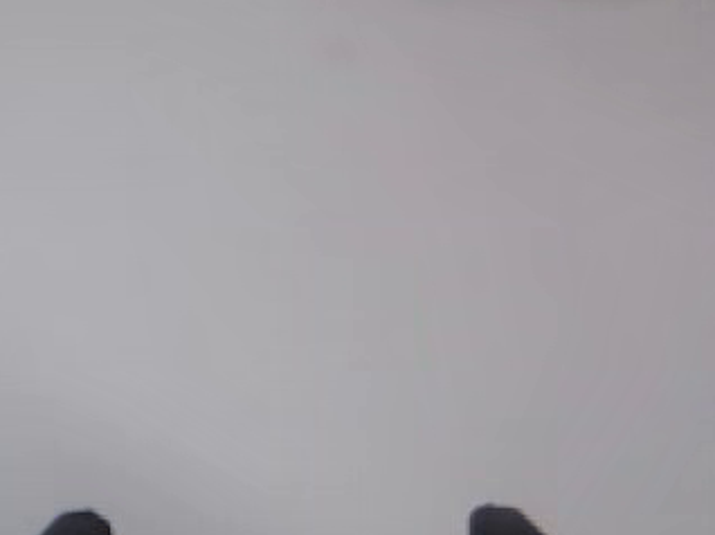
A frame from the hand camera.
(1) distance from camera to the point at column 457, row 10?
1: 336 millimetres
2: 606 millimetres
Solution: 1
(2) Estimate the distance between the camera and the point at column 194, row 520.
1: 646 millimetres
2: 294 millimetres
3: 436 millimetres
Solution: 2
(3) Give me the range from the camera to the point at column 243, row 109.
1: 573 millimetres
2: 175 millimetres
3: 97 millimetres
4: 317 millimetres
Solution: 4
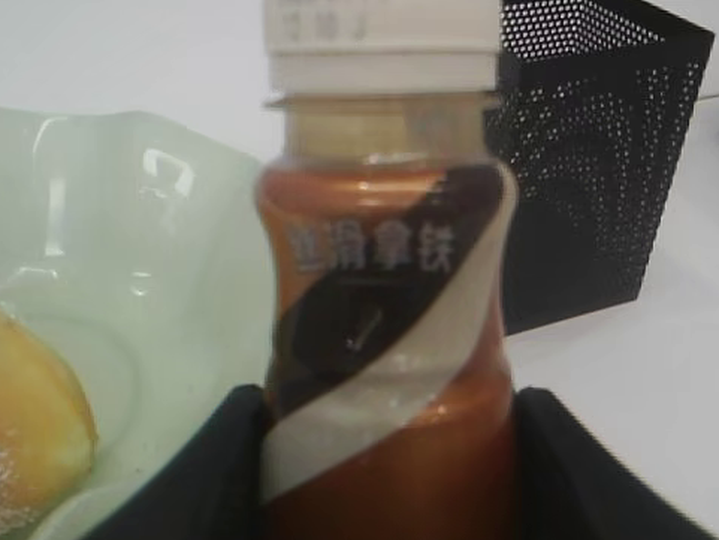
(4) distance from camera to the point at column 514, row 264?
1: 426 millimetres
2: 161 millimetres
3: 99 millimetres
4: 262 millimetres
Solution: 4
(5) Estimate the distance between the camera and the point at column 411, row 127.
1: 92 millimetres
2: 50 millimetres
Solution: 1
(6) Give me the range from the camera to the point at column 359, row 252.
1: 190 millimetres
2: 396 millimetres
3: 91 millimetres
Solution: 3
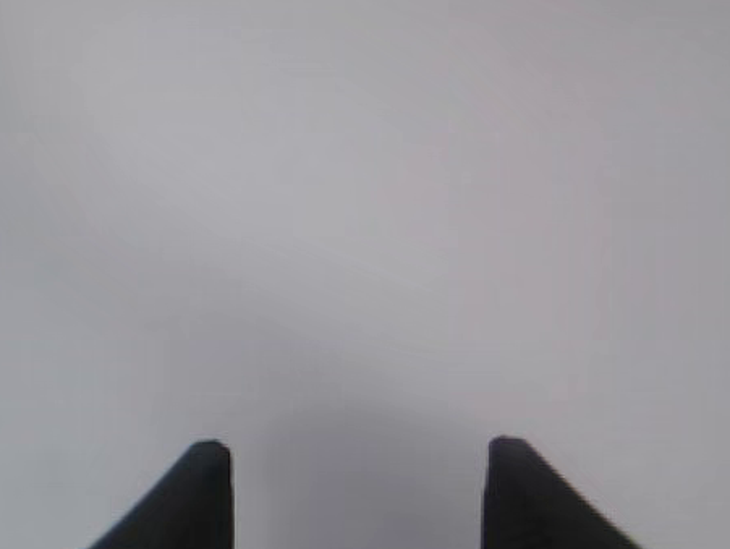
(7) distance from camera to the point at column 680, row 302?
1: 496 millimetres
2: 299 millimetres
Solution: 2
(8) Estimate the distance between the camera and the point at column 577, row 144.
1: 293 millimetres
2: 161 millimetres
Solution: 1
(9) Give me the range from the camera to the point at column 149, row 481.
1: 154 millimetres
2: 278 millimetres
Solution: 2
